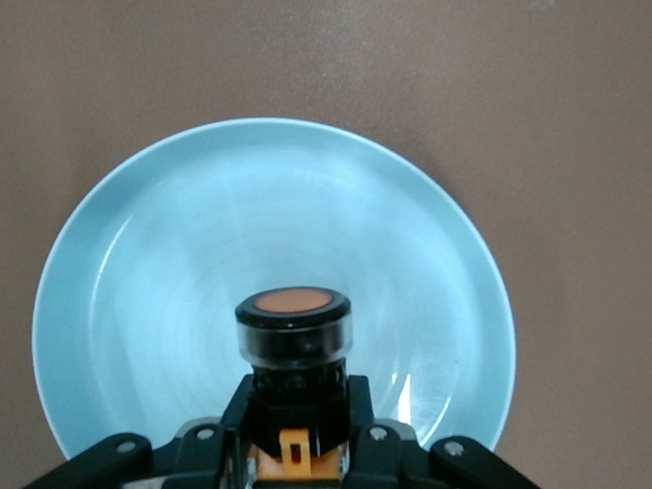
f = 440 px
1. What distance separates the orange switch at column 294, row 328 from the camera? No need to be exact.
Maybe 12 centimetres.
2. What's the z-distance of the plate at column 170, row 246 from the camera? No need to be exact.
It's 18 centimetres away.
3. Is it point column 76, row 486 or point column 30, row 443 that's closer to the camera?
Point column 76, row 486, I think.
